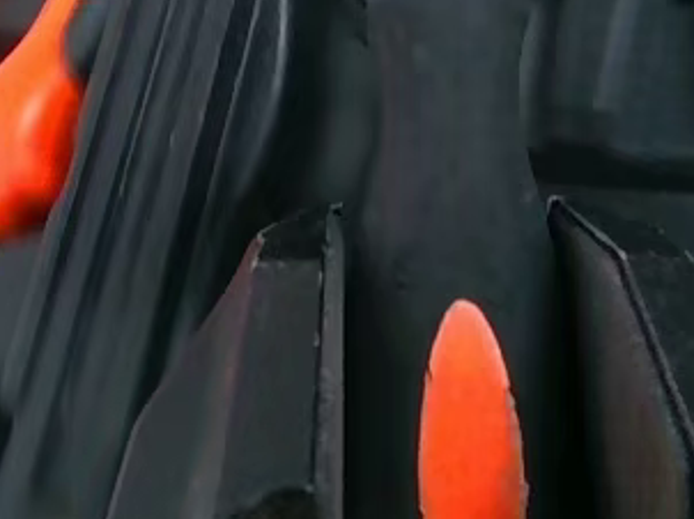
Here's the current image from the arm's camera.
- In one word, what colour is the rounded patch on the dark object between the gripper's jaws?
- Orange
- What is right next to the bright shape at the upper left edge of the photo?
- A long black object with ridges is next to it.
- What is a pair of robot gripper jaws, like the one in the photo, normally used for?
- Grasping and holding objects
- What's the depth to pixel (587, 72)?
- ~11.1cm.
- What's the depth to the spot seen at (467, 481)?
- ~7.4cm.
